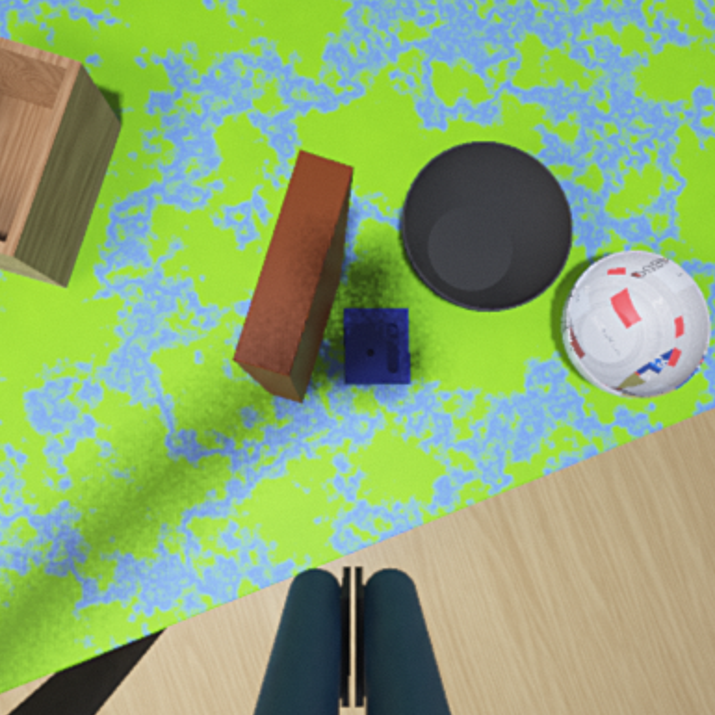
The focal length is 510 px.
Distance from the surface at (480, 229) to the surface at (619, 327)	6 inches
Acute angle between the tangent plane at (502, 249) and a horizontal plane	1 degree
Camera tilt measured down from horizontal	80 degrees
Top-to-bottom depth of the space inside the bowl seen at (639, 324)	2 inches
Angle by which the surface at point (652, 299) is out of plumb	47 degrees
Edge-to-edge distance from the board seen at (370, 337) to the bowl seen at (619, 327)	5 inches
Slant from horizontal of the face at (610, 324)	0 degrees
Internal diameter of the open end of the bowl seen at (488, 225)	6 inches
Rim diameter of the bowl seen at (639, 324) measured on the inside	5 inches
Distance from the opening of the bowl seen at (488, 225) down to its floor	2 inches
